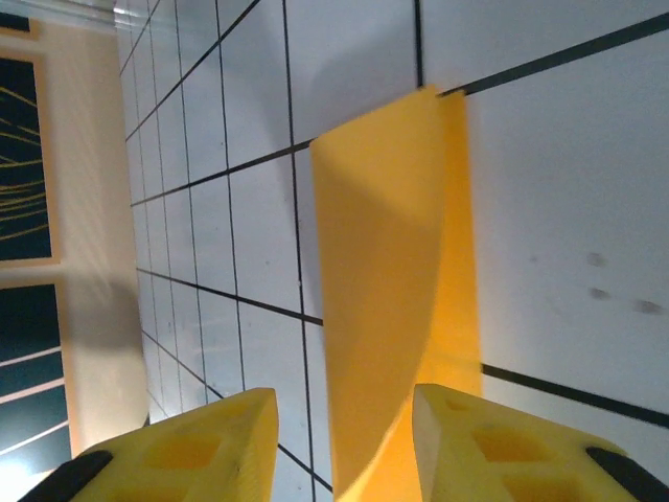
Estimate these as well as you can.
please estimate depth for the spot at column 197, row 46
0.354 meters
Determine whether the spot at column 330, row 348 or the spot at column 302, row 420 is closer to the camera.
the spot at column 330, row 348
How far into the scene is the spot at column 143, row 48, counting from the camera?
0.503 meters
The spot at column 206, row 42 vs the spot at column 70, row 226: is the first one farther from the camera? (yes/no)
no
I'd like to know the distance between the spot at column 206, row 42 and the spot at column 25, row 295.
0.545 meters
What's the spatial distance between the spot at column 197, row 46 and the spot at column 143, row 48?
0.202 meters
